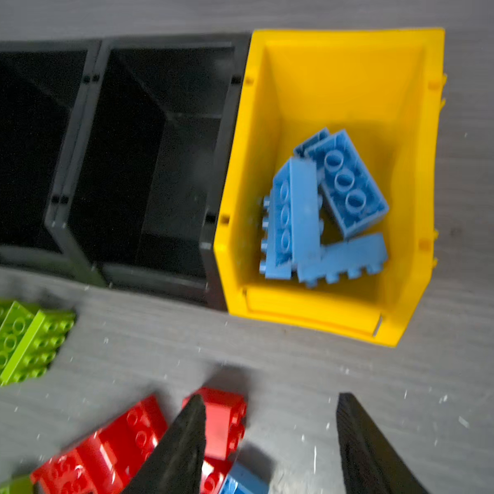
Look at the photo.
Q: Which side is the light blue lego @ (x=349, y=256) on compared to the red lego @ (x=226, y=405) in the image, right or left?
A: right
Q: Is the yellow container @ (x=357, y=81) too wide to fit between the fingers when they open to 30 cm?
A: no
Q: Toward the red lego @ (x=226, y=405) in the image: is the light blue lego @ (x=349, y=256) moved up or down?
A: down
